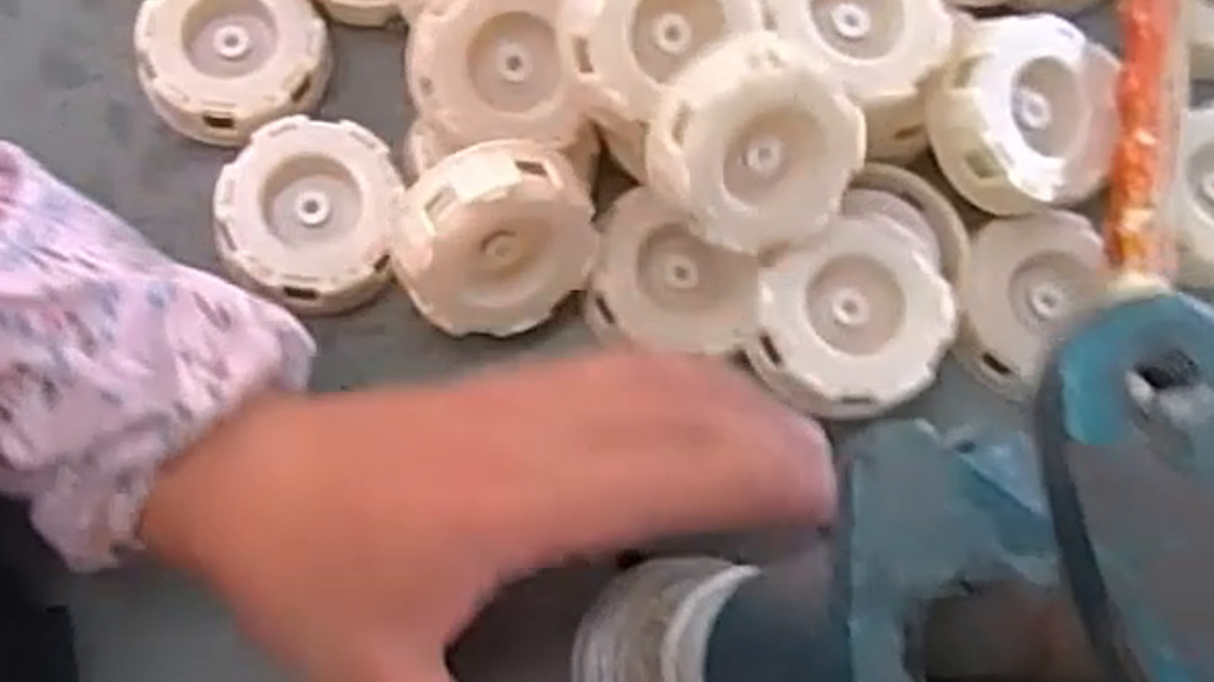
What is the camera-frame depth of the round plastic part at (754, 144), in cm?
38.3
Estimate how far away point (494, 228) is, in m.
0.396
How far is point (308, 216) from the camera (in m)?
0.413
